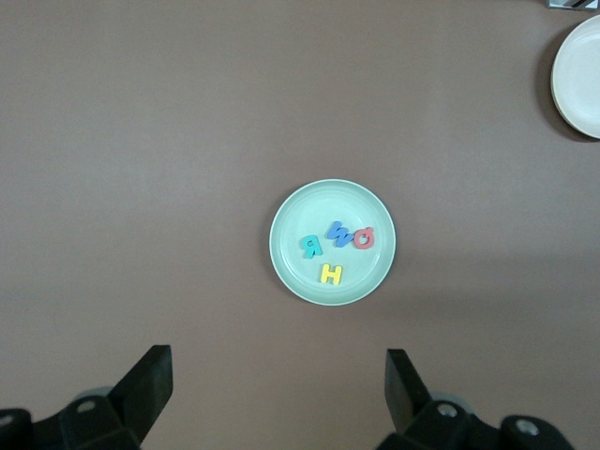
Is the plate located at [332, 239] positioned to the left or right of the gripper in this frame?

Right.

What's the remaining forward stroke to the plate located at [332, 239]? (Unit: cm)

42.9 centimetres.

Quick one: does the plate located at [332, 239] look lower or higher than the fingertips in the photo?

Higher.

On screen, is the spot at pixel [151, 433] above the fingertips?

No.

